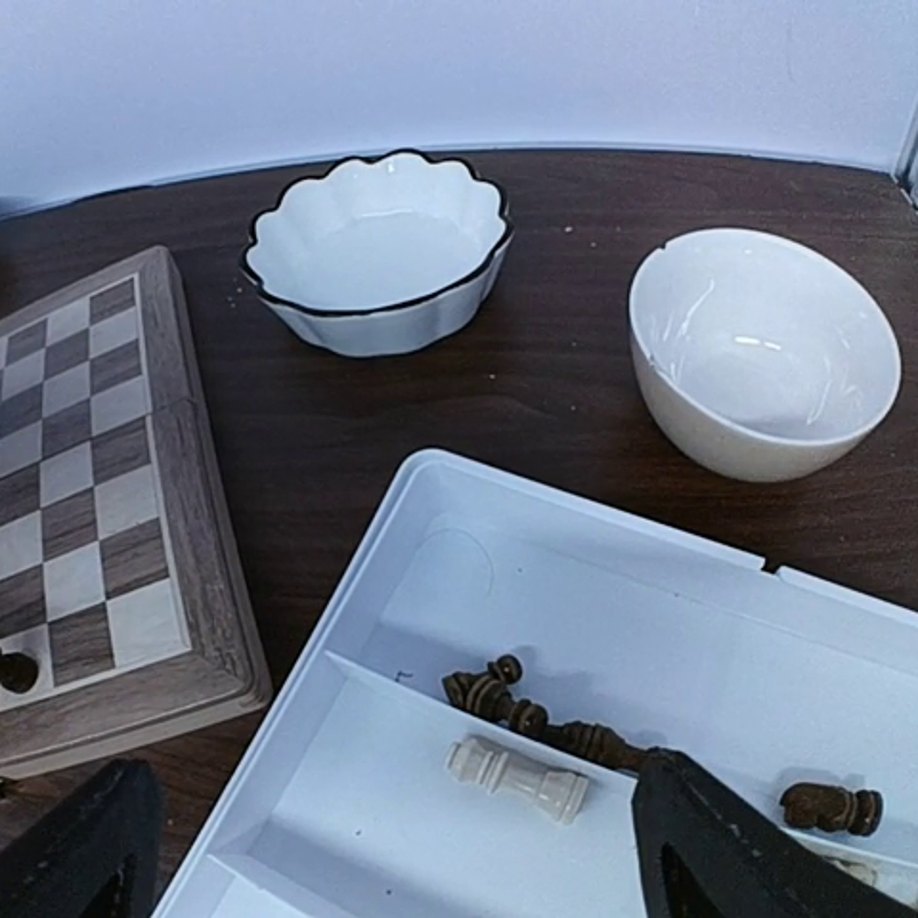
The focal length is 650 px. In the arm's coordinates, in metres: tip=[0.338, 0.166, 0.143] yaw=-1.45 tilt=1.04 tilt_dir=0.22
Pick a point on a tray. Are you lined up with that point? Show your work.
Tray: pixel (649, 630)
Going straight down, the gripper lands at: (464, 830)
Error right in the picture ≈ 0.073 m
Error up in the picture ≈ 0.067 m
Picture right, in the arm's axes = (cos(yaw), sin(yaw)) = (cos(-1.45), sin(-1.45)) = (0.121, -0.993)
Picture up, in the arm's axes = (-sin(yaw), cos(yaw)) = (0.993, 0.121)
Move = error right × picture right + error up × picture up = 0.073 × (0.121, -0.993) + 0.067 × (0.993, 0.121) = (0.075, -0.064) m
New position = tip + move = (0.338, 0.166) + (0.075, -0.064) = (0.413, 0.102) m
Distance to move = √(0.075² + (-0.064)²) = 0.099 m
Lined up (within 0.02 m)? 0.099 ≥ 0.02, so no
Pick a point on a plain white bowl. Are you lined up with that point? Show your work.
Plain white bowl: pixel (767, 358)
Going straight down, the gripper lands at: (464, 830)
Error right in the picture ≈ 0.156 m
Error up in the picture ≈ 0.178 m
Picture right, in the arm's axes = (cos(yaw), sin(yaw)) = (cos(-1.45), sin(-1.45)) = (0.121, -0.993)
Picture up, in the arm's axes = (-sin(yaw), cos(yaw)) = (0.993, 0.121)
Move = error right × picture right + error up × picture up = 0.156 × (0.121, -0.993) + 0.178 × (0.993, 0.121) = (0.196, -0.133) m
New position = tip + move = (0.338, 0.166) + (0.196, -0.133) = (0.534, 0.033) m
Distance to move = √(0.196² + (-0.133)²) = 0.237 m
Lined up (within 0.02 m)? 0.237 ≥ 0.02, so no
